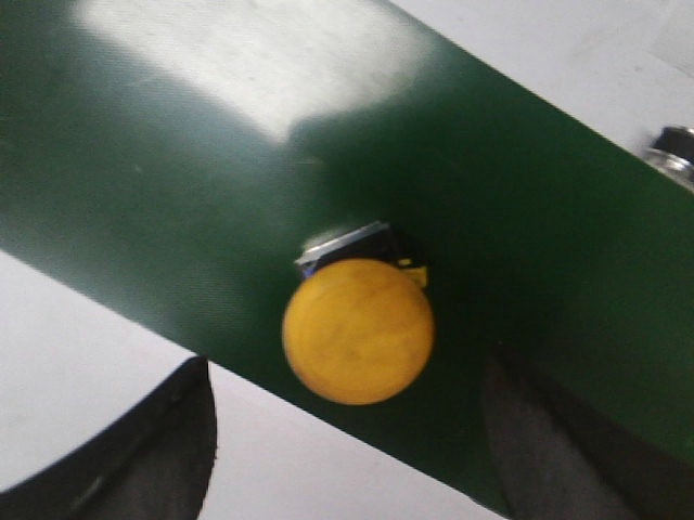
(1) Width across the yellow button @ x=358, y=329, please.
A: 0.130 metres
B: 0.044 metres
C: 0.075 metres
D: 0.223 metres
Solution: B
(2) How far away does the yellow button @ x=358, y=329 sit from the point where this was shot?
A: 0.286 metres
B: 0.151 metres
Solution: B
